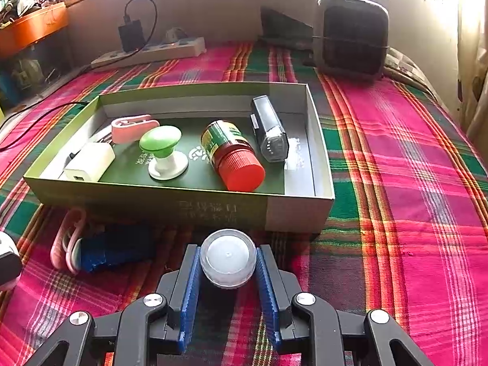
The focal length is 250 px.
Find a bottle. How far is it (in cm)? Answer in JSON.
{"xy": [230, 153], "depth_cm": 16.4}
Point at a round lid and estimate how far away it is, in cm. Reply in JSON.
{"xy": [228, 253], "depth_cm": 11.4}
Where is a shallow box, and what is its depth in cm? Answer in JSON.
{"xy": [295, 197], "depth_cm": 12.8}
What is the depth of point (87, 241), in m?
0.144
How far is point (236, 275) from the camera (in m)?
0.108
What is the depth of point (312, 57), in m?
0.394
